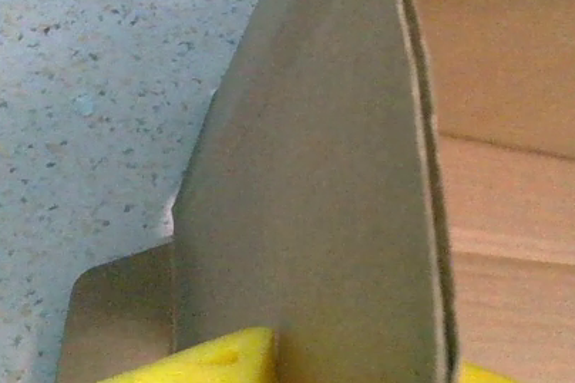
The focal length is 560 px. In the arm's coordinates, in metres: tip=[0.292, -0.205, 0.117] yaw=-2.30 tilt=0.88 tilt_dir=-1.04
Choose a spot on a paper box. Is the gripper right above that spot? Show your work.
Paper box: pixel (320, 174)
Where the gripper would land: (313, 360)
Offset right in the picture ≈ -0.006 m
Offset up in the picture ≈ 0.027 m
Picture right, in the arm's axes = (cos(yaw), sin(yaw)) = (cos(-2.30), sin(-2.30)) = (-0.666, -0.746)
Picture up, in the arm's axes = (-sin(yaw), cos(yaw)) = (0.746, -0.666)
Move = offset right * picture right + offset up * picture up = -0.006 * (-0.666, -0.746) + 0.027 * (0.746, -0.666) = (0.024, -0.014) m
Target = tip + move = (0.292, -0.205) + (0.024, -0.014) = (0.316, -0.219) m
Distance to move = sqrt(0.024^2 + (-0.014)^2) = 0.028 m
Lined up (within 0.02 m)? 0.028 >= 0.02, so no
